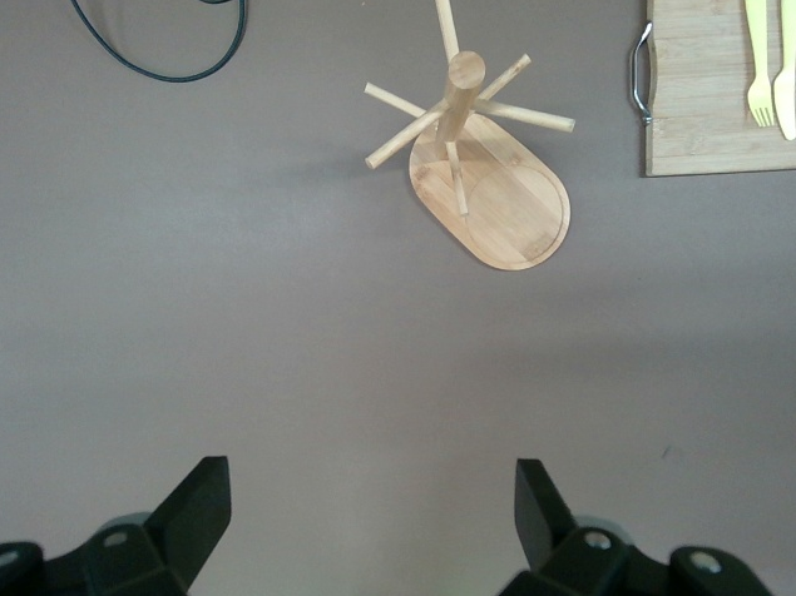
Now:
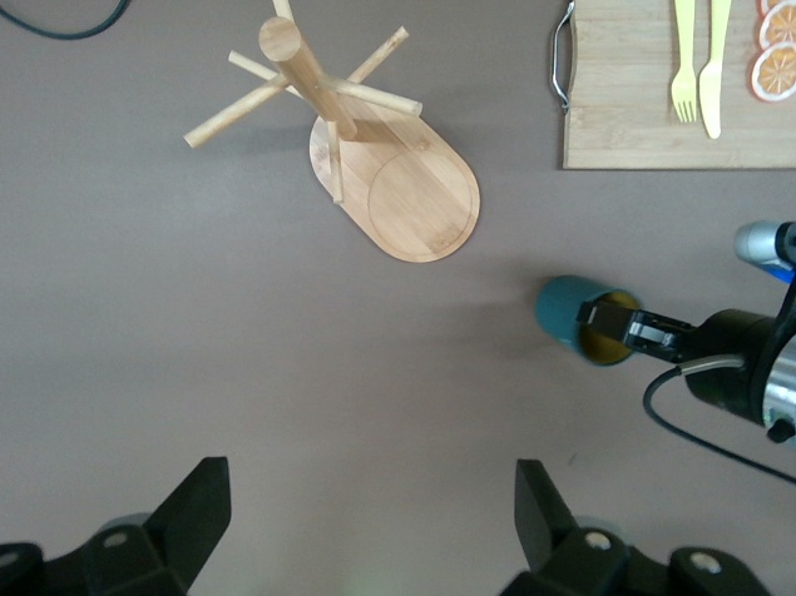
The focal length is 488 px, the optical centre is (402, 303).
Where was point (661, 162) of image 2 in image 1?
[740, 165]
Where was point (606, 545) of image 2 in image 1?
on the gripper
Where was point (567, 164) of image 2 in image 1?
[650, 172]
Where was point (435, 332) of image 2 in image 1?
[530, 336]
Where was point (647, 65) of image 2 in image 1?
[723, 76]
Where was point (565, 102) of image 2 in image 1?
[647, 114]
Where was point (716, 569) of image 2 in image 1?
on the gripper
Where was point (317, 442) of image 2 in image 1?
[420, 448]
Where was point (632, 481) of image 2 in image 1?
[726, 472]
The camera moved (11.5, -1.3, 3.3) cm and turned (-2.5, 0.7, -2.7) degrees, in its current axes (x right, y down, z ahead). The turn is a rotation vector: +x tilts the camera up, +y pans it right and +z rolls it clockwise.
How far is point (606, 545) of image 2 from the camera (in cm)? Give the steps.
Match in image 1: it moves with the camera, so can't triangulate
Depth by eye ~ 10.2 cm
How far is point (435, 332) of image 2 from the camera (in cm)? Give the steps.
Match in image 1: (530, 336)
Lens distortion: small
Without the rotation = (530, 336) rotated by (2.5, -0.7, 2.7) degrees = (522, 320)
Shift in x = 522 - 435 = 87 px
Pixels from centre = 522 - 402 = 120 px
Depth = (focal length * move right - pixels from centre * move ahead) / shift = (488 * 11.5 - 120 * 3.3) / 87 = (5612 - 396) / 87 = 5216 / 87 = 60.0 cm
